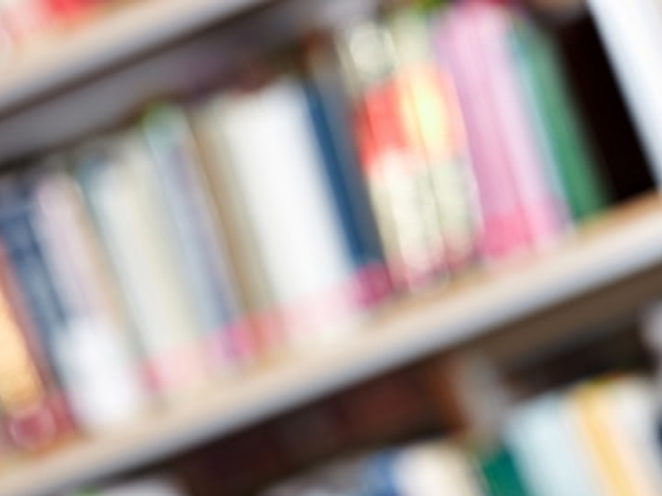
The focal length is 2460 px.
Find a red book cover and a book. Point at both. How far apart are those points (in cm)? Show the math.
Red book cover: pixel (4, 337), depth ≈ 223.1 cm
Book: pixel (390, 156), depth ≈ 216.2 cm
Difference in the image plane ≈ 37.8 cm
Depth difference = 223.1 − 216.2 = 6.9 cm
Distance = √(difference in the image plane² + depth difference²) = √(37.8² + 6.9²) = 38.4 cm
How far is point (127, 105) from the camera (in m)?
2.38
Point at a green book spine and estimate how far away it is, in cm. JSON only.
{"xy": [558, 119], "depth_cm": 218.7}
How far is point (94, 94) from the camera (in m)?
2.33
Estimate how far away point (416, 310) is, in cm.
215.4
